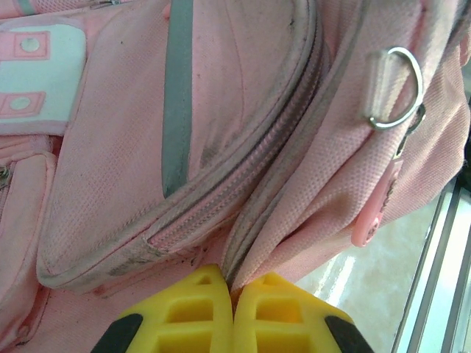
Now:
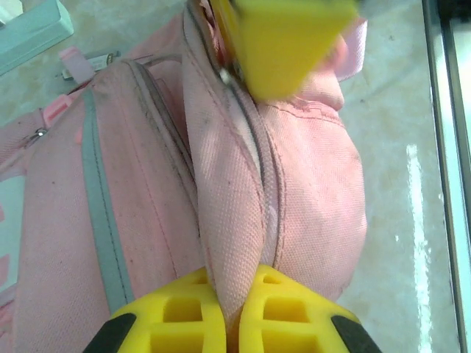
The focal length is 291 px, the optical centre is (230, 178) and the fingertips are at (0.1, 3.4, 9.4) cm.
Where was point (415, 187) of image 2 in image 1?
[386, 294]
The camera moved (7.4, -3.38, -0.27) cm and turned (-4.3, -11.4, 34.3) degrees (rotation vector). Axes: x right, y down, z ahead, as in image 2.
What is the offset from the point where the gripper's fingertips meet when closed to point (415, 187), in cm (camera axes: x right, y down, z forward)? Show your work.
Match in image 1: (386, 294)
Lens distortion: small
Without the rotation = (386, 294) rotated by (4.3, 11.4, -34.3) degrees = (505, 146)
Shift in x = 505 - 415 = 90 px
Pixels from centre = 505 - 230 = 275 px
Depth = (focal length * move right - pixels from centre * move ahead) / shift = (291 * 7.4 - 275 * (-0.27)) / 90 = (2153.4 - (-74.25)) / 90 = 2227.65 / 90 = 24.8 cm
Right of the camera: about 16.0 cm
Down from the camera: about 0.7 cm
Offset = (right, down, depth) - fingertips = (16.0, 0.7, 24.8) - (0.1, 3.4, 9.4) = (15.9, -2.7, 15.4) cm
Between the fingers? no
